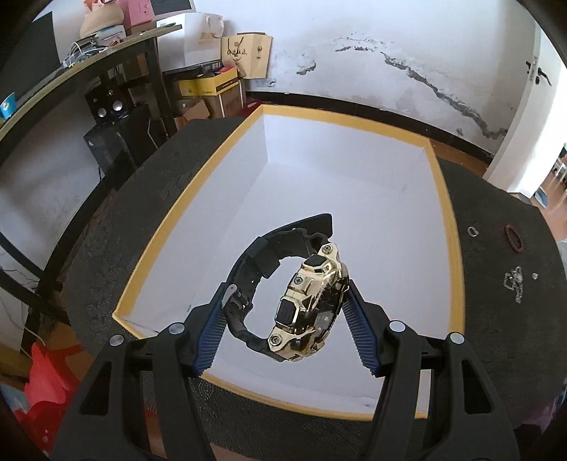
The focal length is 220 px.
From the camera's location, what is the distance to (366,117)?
1357mm

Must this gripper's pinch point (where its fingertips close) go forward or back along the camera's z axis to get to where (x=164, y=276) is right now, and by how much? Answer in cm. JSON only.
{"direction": "forward", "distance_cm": 3.6}

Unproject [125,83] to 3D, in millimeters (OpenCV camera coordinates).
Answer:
(-690, -632, 585)

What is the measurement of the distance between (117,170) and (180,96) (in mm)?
596

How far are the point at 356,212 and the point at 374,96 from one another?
1392mm

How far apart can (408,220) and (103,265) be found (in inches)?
18.36

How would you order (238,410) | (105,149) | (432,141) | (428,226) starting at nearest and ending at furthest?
(238,410)
(428,226)
(105,149)
(432,141)

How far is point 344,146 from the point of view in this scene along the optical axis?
28.7cm

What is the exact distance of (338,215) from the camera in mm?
290

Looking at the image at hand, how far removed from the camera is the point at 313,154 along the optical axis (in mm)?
315

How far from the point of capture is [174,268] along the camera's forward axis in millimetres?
180

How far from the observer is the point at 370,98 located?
4.060 feet

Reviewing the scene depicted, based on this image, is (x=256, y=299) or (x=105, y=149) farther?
(x=105, y=149)

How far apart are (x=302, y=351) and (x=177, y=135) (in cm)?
52.0

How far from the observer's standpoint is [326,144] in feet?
0.96

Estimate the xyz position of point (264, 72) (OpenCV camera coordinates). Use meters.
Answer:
(-0.136, -1.073, 1.203)

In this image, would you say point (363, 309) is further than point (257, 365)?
No

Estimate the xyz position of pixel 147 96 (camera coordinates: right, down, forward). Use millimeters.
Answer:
(-665, -647, 756)

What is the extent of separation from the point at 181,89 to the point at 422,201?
1.38 meters

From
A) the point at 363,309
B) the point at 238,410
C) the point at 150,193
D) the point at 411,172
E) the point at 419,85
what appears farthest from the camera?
the point at 419,85

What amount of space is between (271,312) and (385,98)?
5.164ft

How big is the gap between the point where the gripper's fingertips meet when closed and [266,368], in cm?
11.8

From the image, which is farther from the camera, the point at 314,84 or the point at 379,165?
the point at 314,84

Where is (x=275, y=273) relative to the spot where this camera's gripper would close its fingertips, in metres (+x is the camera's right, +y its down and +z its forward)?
(-0.010, 0.016, 0.115)

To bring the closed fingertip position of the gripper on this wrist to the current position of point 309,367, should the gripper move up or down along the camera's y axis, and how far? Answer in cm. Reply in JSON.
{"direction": "down", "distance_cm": 10.3}

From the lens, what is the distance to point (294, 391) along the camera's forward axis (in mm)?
166

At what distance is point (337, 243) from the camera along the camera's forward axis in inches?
10.44
